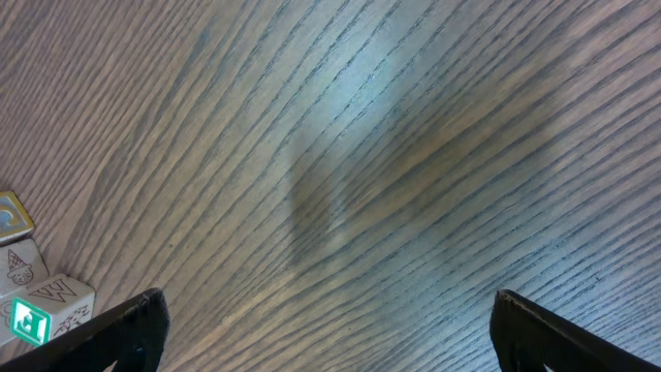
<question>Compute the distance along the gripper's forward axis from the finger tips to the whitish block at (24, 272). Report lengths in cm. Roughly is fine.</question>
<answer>11 cm</answer>
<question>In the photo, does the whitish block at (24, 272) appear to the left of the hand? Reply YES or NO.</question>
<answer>YES</answer>
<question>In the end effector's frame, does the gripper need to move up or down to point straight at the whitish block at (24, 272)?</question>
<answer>down</answer>
